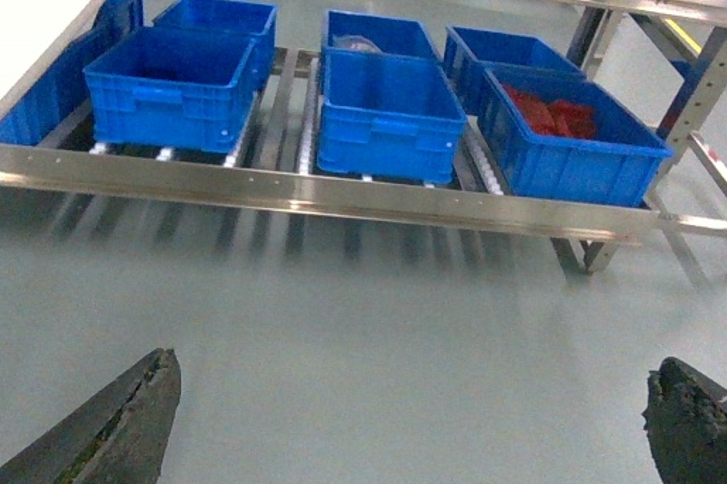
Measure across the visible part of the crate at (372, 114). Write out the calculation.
Actual span ≈ 31.1 cm
Edge pixels: (323, 110), (464, 124)
Span in pixels = √((464 - 323)² + (124 - 110)²) = 142 px
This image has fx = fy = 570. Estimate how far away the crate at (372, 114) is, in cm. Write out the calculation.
Depth = focal length × actual span / span in pixels = 570 × 31.1 / 142 = 124.8 cm
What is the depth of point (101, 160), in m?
1.21
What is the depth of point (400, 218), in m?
1.33
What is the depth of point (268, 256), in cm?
156.0
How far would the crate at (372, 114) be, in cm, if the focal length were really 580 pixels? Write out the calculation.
Depth = focal length × actual span / span in pixels = 580 × 31.1 / 142 = 127.0 cm
